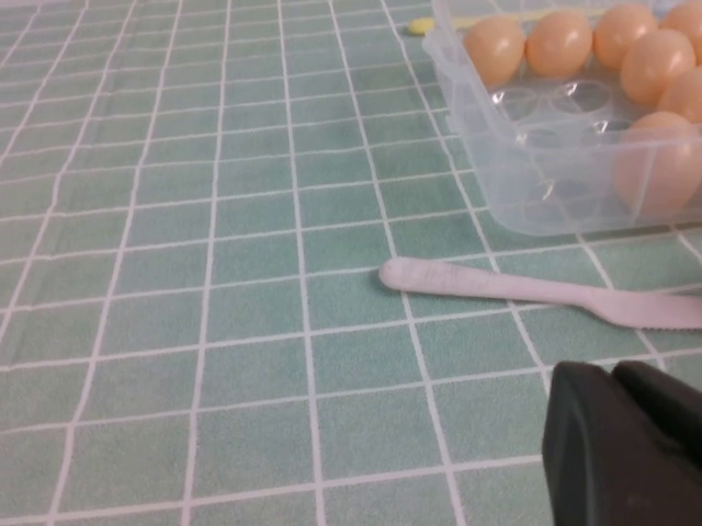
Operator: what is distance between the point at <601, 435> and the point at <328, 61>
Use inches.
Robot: My estimate is 19.1 in.
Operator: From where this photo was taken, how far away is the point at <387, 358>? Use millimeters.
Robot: 287 mm.
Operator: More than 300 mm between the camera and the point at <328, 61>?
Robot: yep
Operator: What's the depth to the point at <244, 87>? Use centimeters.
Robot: The camera is 50.8 cm from the point at <244, 87>.
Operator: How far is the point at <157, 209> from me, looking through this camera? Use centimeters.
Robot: About 39.1 cm.
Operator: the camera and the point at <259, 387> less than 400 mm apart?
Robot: yep
